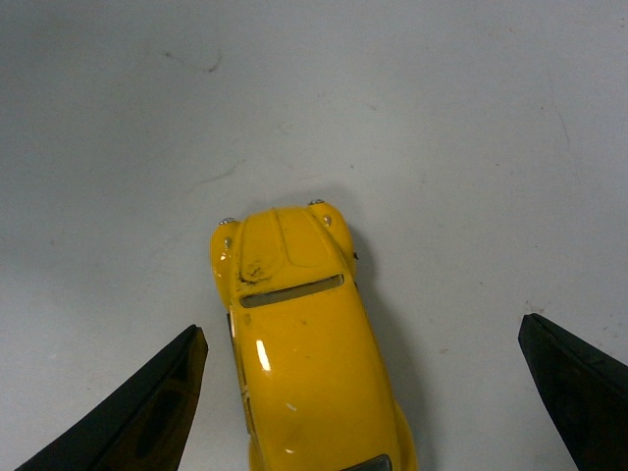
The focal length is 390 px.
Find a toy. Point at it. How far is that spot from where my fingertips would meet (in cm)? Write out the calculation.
Where the fingertips would meet: pixel (345, 327), depth: about 10.0 cm
Toy: pixel (321, 407), depth: about 10.0 cm
Forward = object depth - fingertip depth = 10.0 - 10.0 = 0.0 cm
Right of the fingertips: about -0.6 cm
Down from the fingertips: about 2.0 cm
Distance = sqrt(forward^2 + right^2 + down^2) = sqrt(0.0^2 + (-0.6)^2 + 2.0^2) = 2.1 cm
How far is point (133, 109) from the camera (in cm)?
17.1
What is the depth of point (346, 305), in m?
0.11
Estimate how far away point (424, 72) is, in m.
0.20
